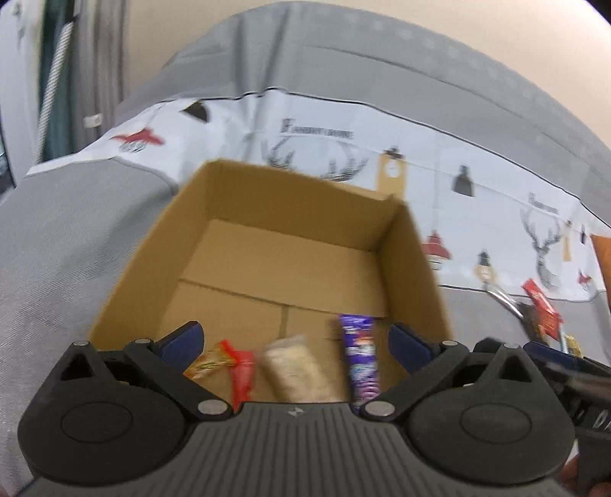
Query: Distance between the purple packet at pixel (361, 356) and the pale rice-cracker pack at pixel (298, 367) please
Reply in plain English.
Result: The actual distance between the purple packet at pixel (361, 356) and the pale rice-cracker pack at pixel (298, 367) is close to 7.0 cm.
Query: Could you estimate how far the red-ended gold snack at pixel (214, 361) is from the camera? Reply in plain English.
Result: The depth of the red-ended gold snack at pixel (214, 361) is 25.9 cm.
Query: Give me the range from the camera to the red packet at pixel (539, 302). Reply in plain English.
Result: Judging by eye, the red packet at pixel (539, 302) is 45.7 cm from the camera.
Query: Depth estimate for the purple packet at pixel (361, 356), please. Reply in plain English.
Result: The camera sees the purple packet at pixel (361, 356) at a depth of 28.0 cm.
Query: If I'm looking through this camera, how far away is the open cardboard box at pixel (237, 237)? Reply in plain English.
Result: The camera depth at the open cardboard box at pixel (237, 237) is 40.4 cm.
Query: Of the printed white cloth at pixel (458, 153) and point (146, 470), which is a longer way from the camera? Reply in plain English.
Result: Seen from the camera, of the printed white cloth at pixel (458, 153) and point (146, 470) the further one is the printed white cloth at pixel (458, 153).
